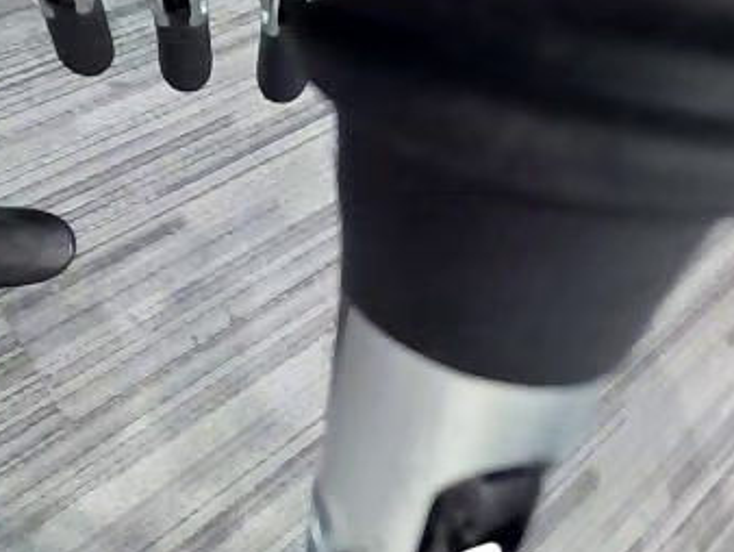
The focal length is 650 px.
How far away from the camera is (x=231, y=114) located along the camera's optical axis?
60.1 centimetres

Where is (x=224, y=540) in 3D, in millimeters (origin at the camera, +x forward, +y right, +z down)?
(592, -128, 231)

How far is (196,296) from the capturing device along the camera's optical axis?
58.0 centimetres

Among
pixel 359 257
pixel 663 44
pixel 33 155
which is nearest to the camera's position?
pixel 663 44

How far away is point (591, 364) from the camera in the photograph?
72mm

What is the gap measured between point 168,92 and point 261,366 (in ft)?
0.881

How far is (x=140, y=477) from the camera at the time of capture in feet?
1.812

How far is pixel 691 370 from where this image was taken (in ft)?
3.125

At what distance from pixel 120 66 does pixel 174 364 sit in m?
0.270

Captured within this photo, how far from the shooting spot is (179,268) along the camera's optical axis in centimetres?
57.2

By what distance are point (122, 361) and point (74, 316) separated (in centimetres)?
5.7

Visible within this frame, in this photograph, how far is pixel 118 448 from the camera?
542mm

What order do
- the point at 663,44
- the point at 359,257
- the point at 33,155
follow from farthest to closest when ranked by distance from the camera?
the point at 33,155
the point at 359,257
the point at 663,44

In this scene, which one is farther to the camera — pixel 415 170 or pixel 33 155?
pixel 33 155

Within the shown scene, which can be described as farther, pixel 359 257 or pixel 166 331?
pixel 166 331

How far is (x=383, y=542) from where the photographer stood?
0.090 meters

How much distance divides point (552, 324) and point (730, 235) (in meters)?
1.062

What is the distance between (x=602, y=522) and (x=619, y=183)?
88.6 cm

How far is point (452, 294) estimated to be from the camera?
66 mm

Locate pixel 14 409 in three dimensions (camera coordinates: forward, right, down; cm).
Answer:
(49.9, -28.0, 10.7)

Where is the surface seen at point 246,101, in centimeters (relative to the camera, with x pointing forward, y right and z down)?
(61.0, -11.6, -16.9)

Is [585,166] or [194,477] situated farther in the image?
[194,477]

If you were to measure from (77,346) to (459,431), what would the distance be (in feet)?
1.691
